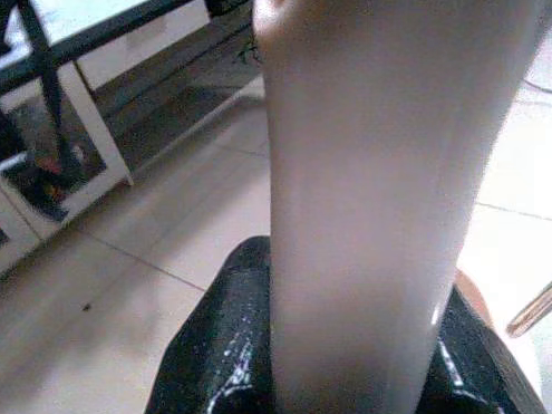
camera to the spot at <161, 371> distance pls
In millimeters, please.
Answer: I'd say 60 millimeters.
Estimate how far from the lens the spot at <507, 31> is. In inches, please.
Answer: That's 1.9 inches.
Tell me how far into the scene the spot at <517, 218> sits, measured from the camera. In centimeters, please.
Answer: I'd estimate 99.8 centimeters.
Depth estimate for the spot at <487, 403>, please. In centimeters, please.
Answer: 5.3 centimeters or so.
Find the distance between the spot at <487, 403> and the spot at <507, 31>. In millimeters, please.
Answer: approx 42 millimeters
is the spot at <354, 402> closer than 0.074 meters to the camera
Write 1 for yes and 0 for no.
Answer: 1
